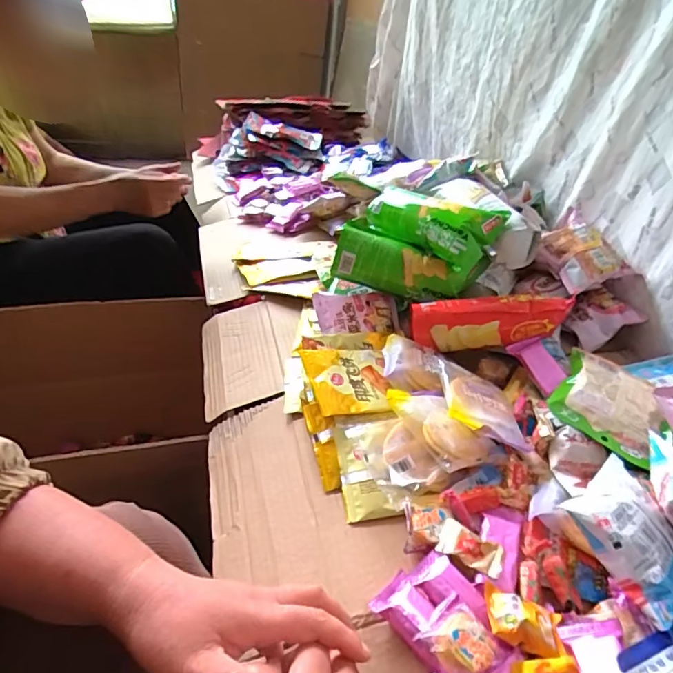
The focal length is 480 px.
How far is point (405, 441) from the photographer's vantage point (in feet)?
1.686

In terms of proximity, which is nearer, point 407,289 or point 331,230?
point 407,289

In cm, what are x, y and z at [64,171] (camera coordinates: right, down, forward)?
(-63.7, -38.6, 112.9)

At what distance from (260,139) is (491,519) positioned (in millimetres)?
1143

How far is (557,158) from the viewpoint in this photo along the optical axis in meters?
0.852

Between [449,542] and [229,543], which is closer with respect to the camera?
[449,542]

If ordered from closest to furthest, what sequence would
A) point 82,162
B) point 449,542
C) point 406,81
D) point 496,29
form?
1. point 449,542
2. point 496,29
3. point 82,162
4. point 406,81

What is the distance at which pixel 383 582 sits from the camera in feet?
1.388

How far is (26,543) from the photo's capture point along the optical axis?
1.024ft

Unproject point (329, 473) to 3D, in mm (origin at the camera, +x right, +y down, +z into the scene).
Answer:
(-8, 146, 514)

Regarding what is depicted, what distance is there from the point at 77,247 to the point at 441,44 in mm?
909

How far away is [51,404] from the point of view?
97.8 cm

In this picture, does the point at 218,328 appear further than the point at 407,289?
Yes

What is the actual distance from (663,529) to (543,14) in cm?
82.6

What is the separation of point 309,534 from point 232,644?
0.180 m

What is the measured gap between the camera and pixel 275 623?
31.6cm

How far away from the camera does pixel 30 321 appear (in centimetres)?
86.0

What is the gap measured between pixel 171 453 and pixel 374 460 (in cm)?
28.4

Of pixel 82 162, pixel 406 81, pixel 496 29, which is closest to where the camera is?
pixel 496 29

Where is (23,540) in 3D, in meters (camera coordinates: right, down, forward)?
(-0.203, 0.132, 0.313)

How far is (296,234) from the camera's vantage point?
3.312ft

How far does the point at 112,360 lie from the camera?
950 mm

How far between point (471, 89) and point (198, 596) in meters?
1.067
